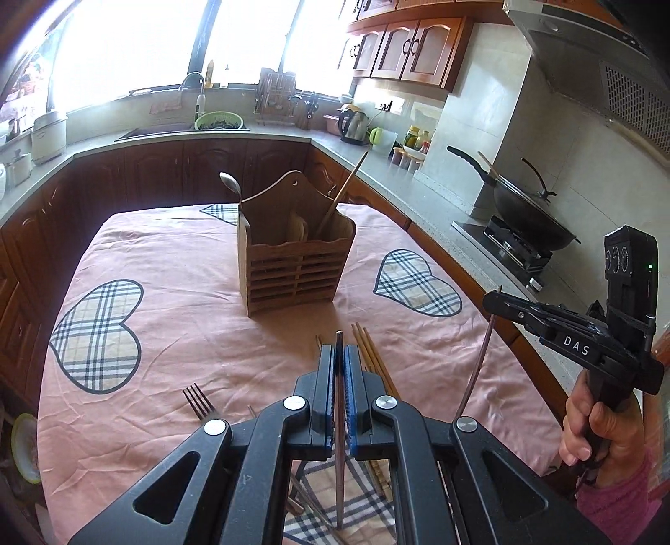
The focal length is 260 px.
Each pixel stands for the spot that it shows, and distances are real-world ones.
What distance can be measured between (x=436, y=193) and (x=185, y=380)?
3.849 ft

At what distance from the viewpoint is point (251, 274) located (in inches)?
13.71

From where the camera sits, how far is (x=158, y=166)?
3.619 ft

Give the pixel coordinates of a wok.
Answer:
(528, 218)

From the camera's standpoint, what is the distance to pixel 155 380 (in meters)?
0.26

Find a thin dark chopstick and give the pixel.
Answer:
(339,461)

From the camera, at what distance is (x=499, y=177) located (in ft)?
2.24

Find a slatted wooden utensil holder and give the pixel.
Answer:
[293,277]

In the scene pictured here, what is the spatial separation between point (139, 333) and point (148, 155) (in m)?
1.32

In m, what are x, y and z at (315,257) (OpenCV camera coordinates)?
(-0.032, -0.045, 0.383)

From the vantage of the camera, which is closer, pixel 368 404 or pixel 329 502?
pixel 368 404

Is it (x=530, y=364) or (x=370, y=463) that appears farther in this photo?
(x=530, y=364)

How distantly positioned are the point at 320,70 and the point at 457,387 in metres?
2.20

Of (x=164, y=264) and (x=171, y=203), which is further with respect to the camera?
(x=171, y=203)

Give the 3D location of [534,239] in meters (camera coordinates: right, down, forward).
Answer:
(0.632, -0.155, 0.655)

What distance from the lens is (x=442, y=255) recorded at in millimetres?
717

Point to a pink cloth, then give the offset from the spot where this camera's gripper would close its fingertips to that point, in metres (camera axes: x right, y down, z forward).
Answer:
(189, 319), offset (-0.225, 0.012, 0.222)

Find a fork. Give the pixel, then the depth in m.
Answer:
(199, 400), 0.270 m

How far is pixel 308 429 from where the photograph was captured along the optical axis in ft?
0.24

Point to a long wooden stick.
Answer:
(344, 189)

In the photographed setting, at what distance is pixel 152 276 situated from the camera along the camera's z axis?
1.286 feet

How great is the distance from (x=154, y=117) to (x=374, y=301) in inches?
79.01

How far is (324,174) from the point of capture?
4.270 feet
